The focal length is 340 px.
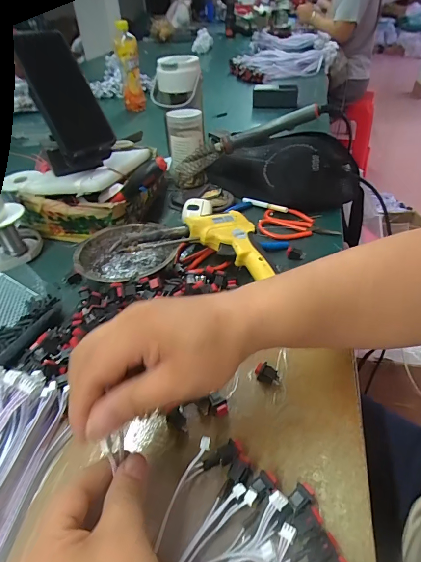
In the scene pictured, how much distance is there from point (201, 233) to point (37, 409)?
0.861ft

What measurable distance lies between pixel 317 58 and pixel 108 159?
1162mm

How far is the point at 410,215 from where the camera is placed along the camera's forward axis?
119.6 centimetres

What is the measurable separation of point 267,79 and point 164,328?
4.071 feet

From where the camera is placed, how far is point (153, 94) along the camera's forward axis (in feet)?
2.134

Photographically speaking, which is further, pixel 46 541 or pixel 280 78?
pixel 280 78

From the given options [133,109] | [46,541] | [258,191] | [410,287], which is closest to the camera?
[46,541]

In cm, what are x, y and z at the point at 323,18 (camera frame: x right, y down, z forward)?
(54.4, -126.6, 164.6)

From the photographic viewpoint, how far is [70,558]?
0.536 feet

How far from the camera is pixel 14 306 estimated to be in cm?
38.8

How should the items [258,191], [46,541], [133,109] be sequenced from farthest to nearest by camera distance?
[133,109]
[258,191]
[46,541]

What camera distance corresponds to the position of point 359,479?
0.850 feet

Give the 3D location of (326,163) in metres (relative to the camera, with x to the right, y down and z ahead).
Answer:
(0.183, -0.186, 0.539)

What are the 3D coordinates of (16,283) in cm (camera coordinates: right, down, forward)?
(-23.2, 0.3, 40.8)

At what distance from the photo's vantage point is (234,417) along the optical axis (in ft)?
0.977

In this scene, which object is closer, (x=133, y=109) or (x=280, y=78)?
(x=133, y=109)

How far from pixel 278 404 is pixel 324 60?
1.408 meters

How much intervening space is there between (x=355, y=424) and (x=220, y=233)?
257mm

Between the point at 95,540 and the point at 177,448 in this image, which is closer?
the point at 95,540

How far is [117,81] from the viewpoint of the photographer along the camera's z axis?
3.630ft

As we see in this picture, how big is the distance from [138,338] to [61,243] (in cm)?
36.3

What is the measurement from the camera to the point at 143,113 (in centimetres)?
108.8

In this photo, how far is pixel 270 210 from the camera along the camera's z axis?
0.538 m
